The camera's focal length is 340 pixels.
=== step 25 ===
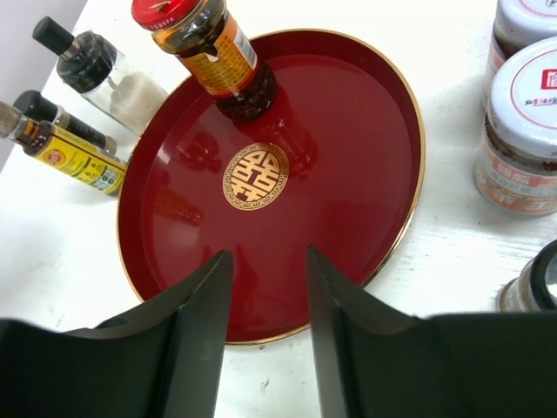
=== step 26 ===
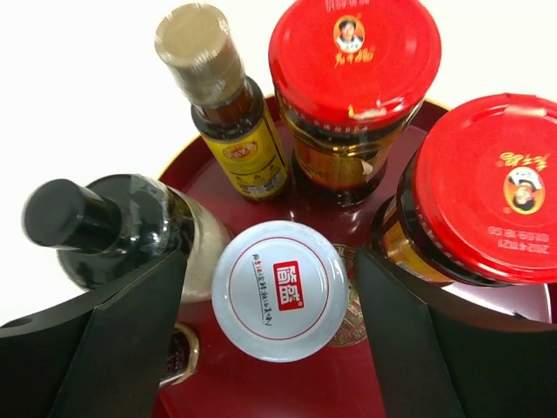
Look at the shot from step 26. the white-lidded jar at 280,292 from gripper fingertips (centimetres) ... 1.7
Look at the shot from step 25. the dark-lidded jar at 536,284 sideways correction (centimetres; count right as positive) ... 10.2
